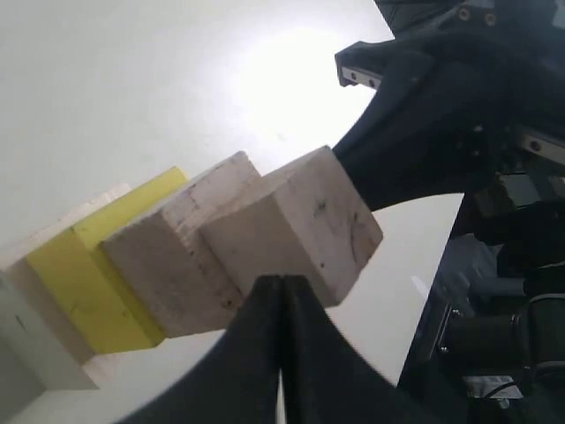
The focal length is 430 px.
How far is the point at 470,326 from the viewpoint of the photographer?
551 millimetres

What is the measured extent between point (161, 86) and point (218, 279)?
301 millimetres

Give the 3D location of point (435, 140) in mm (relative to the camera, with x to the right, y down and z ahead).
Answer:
(64, -21, 180)

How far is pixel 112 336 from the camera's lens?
19.7 cm

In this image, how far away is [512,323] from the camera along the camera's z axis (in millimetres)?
522

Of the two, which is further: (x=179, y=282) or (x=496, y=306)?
(x=496, y=306)

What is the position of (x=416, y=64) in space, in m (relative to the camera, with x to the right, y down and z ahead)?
(0.057, -0.054, 0.184)

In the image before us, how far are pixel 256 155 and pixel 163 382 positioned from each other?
23.8 centimetres

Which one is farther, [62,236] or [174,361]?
[174,361]

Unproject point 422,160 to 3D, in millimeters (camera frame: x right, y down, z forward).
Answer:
(60, -14, 184)

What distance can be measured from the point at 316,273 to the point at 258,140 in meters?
0.35

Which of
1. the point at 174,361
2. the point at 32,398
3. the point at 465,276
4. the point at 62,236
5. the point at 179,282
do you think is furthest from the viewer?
the point at 465,276

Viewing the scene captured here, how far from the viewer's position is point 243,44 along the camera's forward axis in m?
0.51

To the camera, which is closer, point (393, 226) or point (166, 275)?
point (166, 275)

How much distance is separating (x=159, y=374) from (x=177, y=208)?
219mm

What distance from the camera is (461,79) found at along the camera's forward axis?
0.18 meters

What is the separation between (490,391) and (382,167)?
0.51 metres

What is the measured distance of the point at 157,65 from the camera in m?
0.41

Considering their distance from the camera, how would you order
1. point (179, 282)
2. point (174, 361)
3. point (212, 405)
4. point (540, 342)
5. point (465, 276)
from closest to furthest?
point (212, 405) < point (179, 282) < point (174, 361) < point (540, 342) < point (465, 276)

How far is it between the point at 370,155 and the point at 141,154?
9.52 inches

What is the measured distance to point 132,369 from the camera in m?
0.31

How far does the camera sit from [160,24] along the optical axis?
432 millimetres

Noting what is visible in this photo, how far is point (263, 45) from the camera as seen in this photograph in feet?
1.76
